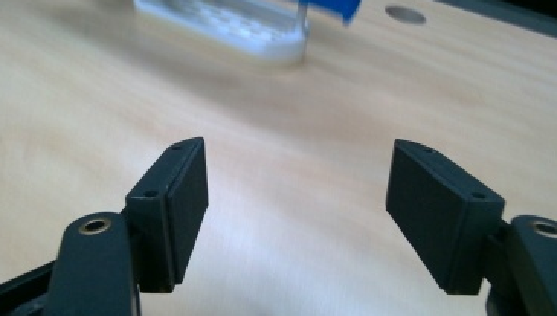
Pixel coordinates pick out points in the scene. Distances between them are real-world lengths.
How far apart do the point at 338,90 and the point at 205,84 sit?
0.101m

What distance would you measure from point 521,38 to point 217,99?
38.2 cm

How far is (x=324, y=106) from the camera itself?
24.2cm

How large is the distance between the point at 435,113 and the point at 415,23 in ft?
0.572

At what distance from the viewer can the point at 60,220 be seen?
0.504 ft

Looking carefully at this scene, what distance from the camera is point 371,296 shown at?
152mm

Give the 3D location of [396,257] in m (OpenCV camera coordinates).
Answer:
(0.059, 0.050, 0.168)

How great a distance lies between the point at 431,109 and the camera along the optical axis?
26.1cm

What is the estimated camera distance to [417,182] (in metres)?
0.089

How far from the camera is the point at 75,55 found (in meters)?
0.240

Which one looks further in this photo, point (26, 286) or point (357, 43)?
point (357, 43)

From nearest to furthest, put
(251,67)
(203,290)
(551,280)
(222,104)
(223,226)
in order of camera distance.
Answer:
(551,280), (203,290), (223,226), (222,104), (251,67)

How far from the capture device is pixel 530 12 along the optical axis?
51.64 inches

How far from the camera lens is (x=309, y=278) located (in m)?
0.155

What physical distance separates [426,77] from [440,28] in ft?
0.418

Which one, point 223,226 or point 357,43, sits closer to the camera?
point 223,226

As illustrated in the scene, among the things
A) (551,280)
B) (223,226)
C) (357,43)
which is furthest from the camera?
(357,43)

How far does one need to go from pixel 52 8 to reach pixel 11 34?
52mm

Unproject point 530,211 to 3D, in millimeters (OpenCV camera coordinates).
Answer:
(152, 32, 203)

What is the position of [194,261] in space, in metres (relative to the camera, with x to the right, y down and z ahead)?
(-0.038, 0.047, 0.150)

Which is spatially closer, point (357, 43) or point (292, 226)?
point (292, 226)

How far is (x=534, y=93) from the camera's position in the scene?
30.4cm

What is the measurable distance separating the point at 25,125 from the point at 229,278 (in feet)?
0.495
